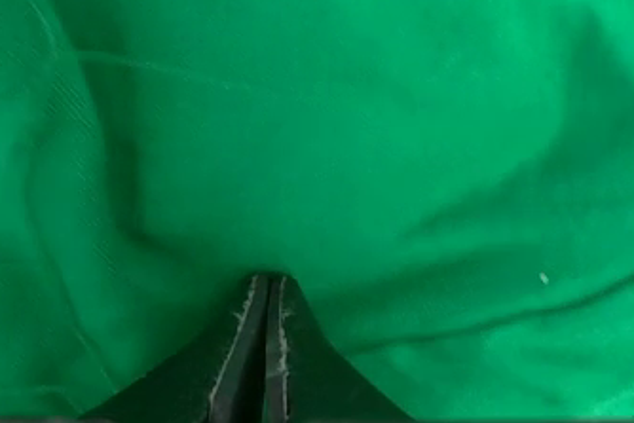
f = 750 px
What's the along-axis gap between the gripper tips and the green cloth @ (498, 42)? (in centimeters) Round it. 3 cm
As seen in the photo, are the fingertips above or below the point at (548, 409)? Above
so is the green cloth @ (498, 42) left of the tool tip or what No
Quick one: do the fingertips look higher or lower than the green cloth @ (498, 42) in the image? Lower
